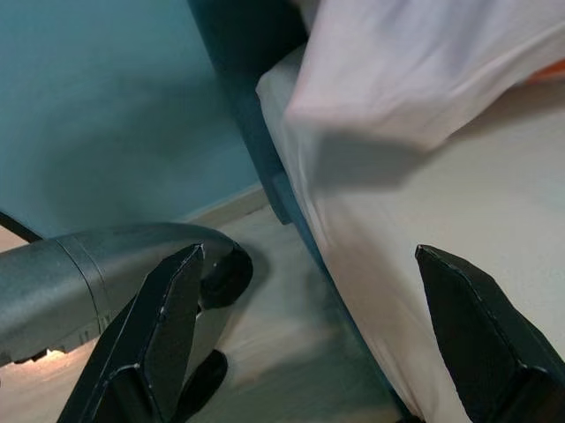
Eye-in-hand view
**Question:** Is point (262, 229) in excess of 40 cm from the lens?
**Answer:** Yes

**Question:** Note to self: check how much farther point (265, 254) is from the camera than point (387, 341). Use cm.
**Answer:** Approximately 57.5 cm

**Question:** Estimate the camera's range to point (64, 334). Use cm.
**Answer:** Approximately 27.5 cm

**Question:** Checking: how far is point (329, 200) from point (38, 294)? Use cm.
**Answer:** Approximately 23.0 cm

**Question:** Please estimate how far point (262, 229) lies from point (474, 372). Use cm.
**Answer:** Approximately 79.5 cm

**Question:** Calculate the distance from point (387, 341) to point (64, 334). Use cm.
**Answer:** Approximately 24.7 cm

